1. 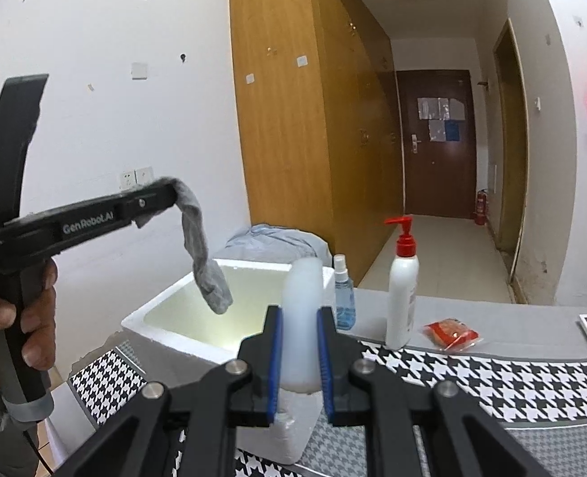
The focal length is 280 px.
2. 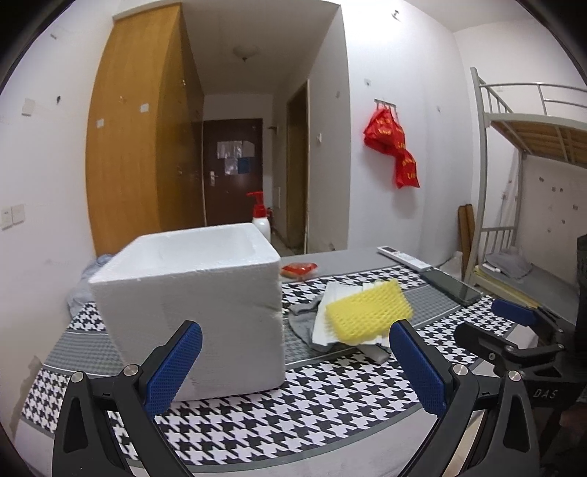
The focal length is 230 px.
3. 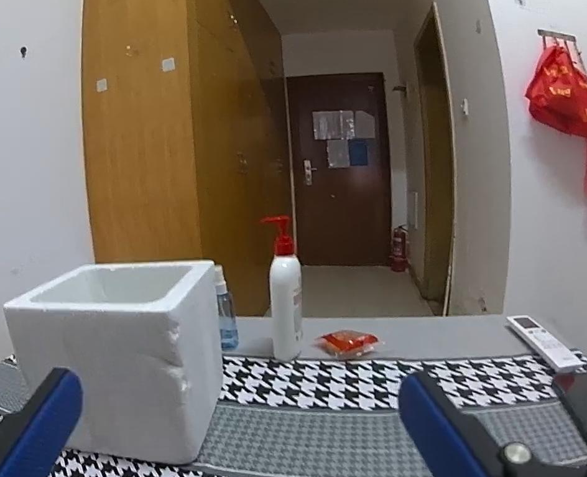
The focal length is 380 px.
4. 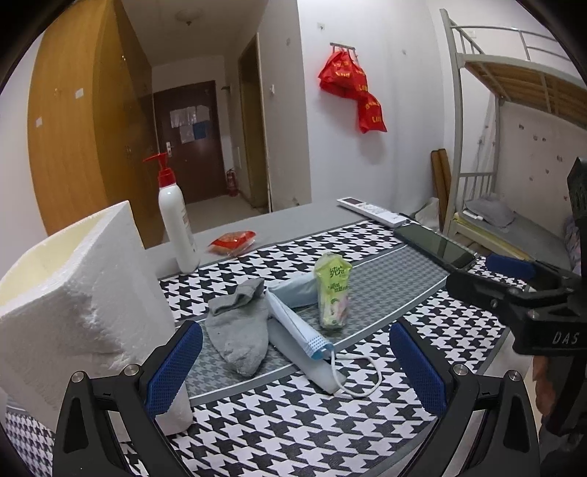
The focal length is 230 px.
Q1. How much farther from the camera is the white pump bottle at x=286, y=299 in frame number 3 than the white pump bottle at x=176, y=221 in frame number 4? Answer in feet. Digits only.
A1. 0.7

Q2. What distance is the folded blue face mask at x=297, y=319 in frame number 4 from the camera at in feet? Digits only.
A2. 0.6

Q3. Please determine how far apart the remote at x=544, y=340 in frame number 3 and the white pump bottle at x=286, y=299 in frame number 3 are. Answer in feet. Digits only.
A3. 1.3

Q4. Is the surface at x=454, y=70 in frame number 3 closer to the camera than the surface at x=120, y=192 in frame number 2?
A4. Nope.

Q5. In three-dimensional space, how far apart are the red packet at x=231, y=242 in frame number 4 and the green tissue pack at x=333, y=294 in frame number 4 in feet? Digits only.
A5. 0.7

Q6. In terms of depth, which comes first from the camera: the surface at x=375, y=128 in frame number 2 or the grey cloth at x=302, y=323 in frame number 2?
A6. grey cloth at x=302, y=323 in frame number 2

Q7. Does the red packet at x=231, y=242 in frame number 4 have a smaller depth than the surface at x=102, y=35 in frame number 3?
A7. Yep.

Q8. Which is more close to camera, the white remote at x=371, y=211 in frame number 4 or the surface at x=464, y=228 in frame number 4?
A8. white remote at x=371, y=211 in frame number 4

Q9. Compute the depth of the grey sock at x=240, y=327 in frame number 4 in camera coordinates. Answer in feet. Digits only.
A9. 0.8

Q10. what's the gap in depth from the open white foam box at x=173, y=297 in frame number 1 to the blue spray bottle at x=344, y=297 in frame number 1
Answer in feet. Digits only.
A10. 0.5

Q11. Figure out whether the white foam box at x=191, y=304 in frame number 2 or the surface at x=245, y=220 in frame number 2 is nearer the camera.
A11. white foam box at x=191, y=304 in frame number 2

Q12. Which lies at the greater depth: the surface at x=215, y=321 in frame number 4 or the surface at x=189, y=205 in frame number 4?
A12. surface at x=189, y=205 in frame number 4

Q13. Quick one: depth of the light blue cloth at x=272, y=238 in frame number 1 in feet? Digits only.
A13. 5.3

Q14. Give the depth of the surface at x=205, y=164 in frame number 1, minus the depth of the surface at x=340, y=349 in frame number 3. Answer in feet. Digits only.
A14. 3.0

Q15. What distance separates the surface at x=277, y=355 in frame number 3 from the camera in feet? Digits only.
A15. 1.7

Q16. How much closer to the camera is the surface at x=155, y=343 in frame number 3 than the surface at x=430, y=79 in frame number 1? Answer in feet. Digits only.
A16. 8.6

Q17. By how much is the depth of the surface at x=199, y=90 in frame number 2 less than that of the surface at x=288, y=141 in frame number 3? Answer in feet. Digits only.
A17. 4.9

